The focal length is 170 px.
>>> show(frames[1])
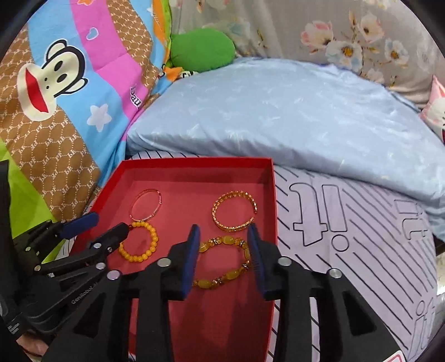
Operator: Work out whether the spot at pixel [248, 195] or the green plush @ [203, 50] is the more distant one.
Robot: The green plush @ [203, 50].
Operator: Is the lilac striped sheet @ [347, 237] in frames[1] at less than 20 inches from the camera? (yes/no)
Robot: Yes.
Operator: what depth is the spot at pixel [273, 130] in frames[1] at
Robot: Roughly 11.0 inches.
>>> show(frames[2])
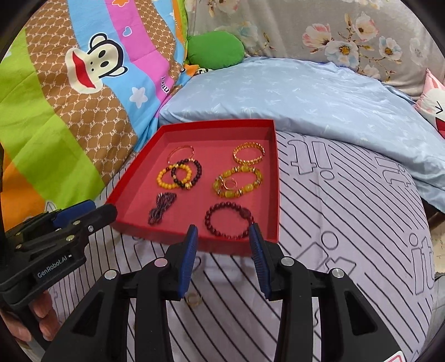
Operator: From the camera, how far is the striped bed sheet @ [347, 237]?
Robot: Roughly 7.0 inches.
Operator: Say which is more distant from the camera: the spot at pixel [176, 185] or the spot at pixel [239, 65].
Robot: The spot at pixel [239, 65].
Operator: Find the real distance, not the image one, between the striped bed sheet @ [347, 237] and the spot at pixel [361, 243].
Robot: Roughly 1.0 inches.
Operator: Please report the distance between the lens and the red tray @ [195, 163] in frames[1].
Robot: Roughly 9.3 inches.
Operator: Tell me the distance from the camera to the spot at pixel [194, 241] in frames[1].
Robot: Roughly 4.0 inches.
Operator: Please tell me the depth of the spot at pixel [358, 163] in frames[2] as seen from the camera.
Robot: Roughly 10.1 inches.
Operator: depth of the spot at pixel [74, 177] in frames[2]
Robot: Roughly 10.6 inches.
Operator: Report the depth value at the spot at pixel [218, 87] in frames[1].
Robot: Roughly 18.2 inches.
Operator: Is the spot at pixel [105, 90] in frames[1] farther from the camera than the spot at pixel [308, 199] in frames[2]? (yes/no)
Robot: Yes.
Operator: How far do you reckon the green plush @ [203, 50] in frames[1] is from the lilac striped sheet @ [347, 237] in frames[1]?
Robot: Roughly 35.0 inches.
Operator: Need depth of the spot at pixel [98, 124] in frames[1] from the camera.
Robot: Roughly 10.9 inches.
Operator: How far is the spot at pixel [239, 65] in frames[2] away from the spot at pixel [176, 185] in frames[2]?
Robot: Roughly 33.7 inches.
